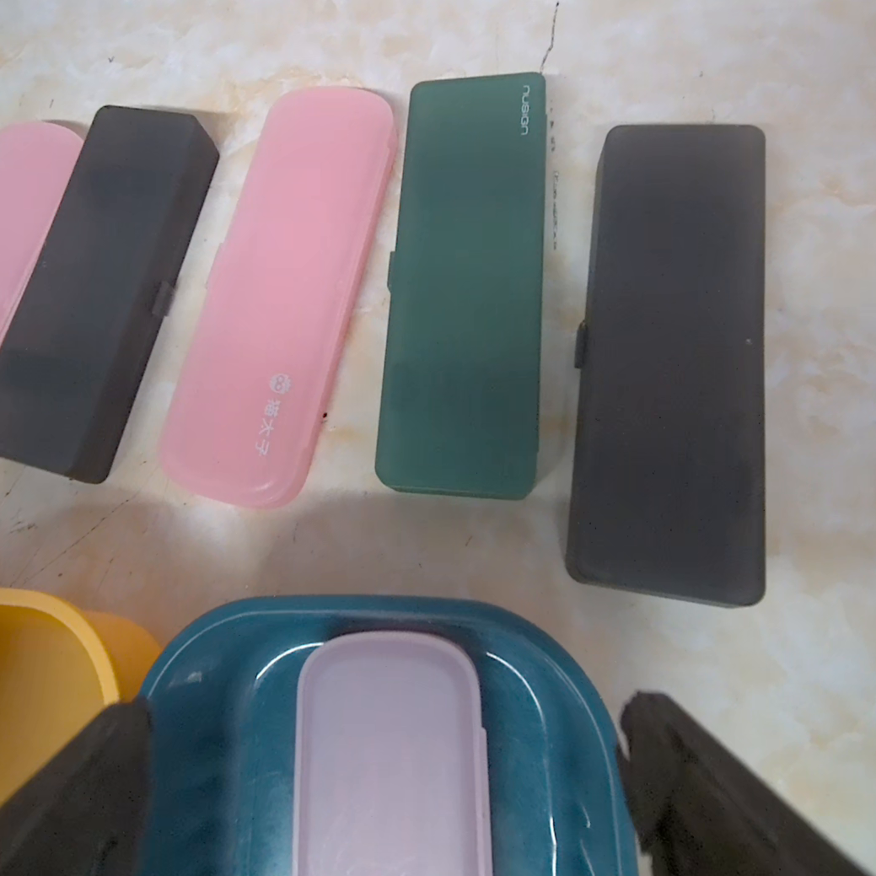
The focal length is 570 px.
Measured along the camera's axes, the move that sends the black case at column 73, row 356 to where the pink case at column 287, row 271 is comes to 115 mm right, 41 mm up and 2 mm back.
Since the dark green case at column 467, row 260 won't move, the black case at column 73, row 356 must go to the right in the image to meet it.
